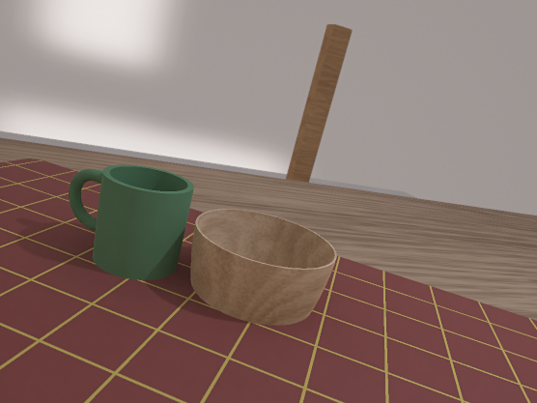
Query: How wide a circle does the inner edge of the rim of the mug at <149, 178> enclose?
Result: around 61 mm
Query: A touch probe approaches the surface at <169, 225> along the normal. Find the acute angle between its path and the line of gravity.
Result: around 89°
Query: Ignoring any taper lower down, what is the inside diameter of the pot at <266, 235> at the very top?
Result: around 112 mm
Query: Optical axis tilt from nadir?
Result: around 75°
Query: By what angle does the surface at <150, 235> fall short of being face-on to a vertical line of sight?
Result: around 89°
